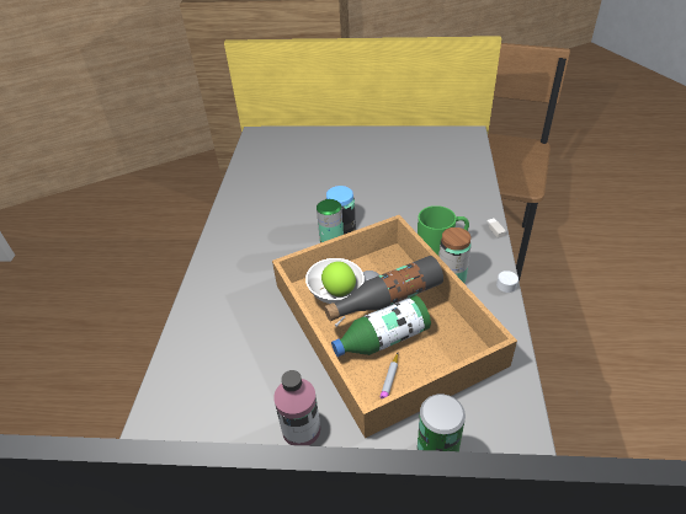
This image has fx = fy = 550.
Checking: how far is the cylinder at [508, 282] from the bottle at [384, 327] in cm? Write numbers in words.
thirty centimetres

Is the gap between the camera and the can at [329, 219] smaller than 90 centimetres?
nope

So how far is the can at [329, 219] from the spot at [297, 315] in cm? Write numbers in words.
twenty-one centimetres

What's the distance from my viewpoint to the cylinder at [508, 282] in cm? Write numbers in words.
one hundred twelve centimetres

